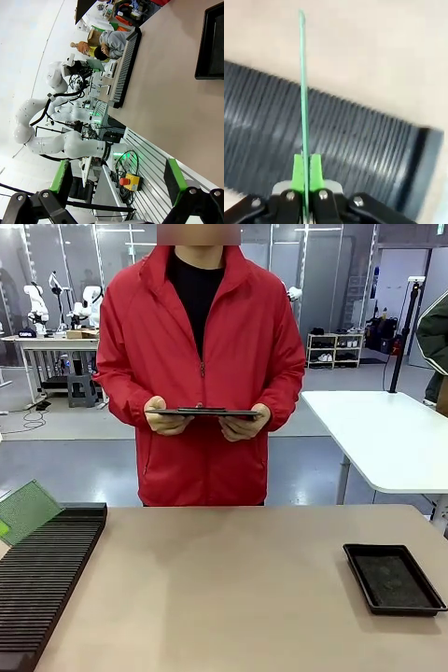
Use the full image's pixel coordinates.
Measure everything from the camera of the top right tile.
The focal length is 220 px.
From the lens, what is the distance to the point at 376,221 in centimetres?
9.0

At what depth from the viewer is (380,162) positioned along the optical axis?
0.307 m

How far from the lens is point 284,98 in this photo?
11.68 inches

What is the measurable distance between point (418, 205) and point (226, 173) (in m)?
0.279

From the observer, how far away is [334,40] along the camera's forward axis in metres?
0.340

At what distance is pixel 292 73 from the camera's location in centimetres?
32.4

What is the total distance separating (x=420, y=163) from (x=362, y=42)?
0.208 metres

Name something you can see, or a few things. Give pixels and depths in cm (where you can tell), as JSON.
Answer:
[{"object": "PCB", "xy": [302, 92]}, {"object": "rack", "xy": [224, 123], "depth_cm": 27.8}]

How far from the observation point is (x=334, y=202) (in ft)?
0.321

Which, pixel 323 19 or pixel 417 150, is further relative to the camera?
pixel 323 19

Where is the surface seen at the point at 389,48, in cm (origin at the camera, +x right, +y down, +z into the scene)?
(9.2, -10.7, 35.4)

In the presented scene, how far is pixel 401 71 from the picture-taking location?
35.3cm

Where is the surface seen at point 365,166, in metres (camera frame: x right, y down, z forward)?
(0.043, 0.077, 0.303)

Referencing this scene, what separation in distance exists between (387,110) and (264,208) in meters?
0.279

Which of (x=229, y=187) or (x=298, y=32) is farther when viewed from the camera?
(x=298, y=32)

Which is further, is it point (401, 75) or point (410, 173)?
point (401, 75)

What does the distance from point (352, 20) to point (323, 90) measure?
0.133 m

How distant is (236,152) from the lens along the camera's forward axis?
0.903 ft
